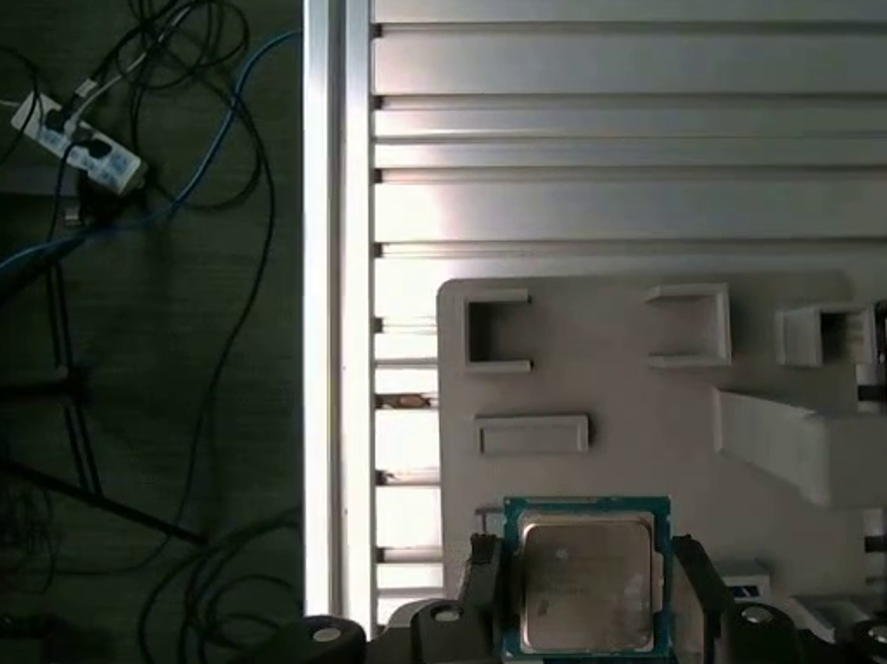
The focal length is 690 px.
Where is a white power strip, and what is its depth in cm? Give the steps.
Pixel: (116, 170)
Endpoints: (21, 106), (139, 184)
Size in pixels = sqrt((139 - 21)^2 + (184 - 106)^2) = 141 px
True size: about 24.0 cm
Distance = focal length * true size / size in pixels = 690 * 24.0 / 141 = 117.4 cm
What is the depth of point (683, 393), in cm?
35.4
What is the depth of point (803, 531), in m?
0.35
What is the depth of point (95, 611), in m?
1.17
